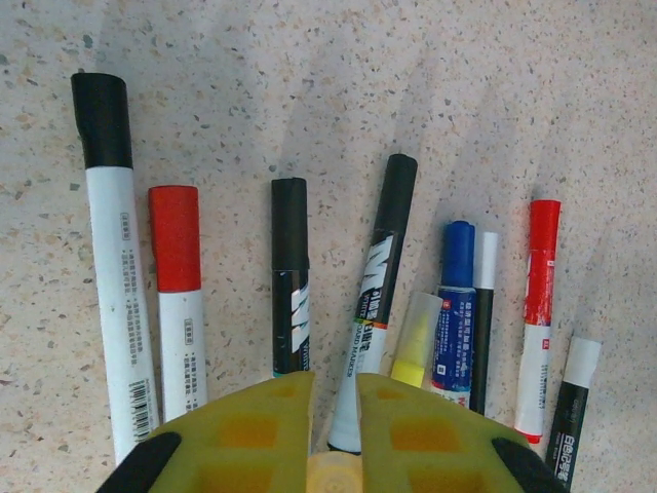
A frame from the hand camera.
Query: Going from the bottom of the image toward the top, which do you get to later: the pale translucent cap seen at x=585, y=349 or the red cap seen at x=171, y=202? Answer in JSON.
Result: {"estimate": "the red cap"}
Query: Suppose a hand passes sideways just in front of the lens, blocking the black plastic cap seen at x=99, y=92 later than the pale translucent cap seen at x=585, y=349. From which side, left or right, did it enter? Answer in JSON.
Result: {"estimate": "right"}
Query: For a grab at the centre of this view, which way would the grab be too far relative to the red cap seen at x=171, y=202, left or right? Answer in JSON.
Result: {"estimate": "right"}
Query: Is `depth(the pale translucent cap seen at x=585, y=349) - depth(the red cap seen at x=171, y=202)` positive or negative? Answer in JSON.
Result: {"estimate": "positive"}
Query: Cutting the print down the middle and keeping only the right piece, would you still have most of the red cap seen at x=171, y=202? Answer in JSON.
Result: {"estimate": "no"}
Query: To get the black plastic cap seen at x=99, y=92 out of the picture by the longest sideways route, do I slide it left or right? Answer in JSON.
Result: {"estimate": "right"}
